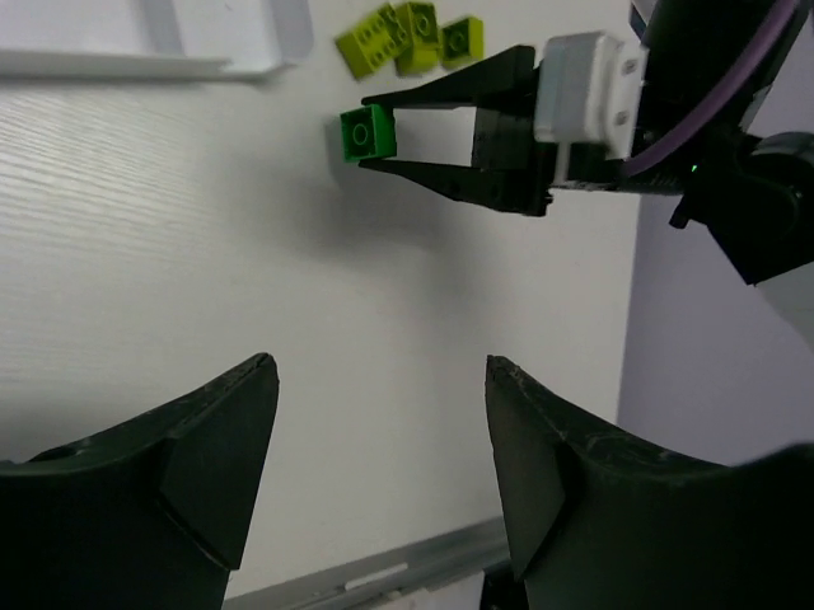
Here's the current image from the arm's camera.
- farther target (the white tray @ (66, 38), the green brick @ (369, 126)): green brick
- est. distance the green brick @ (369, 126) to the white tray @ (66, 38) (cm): 16.2
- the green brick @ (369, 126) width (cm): 3.5
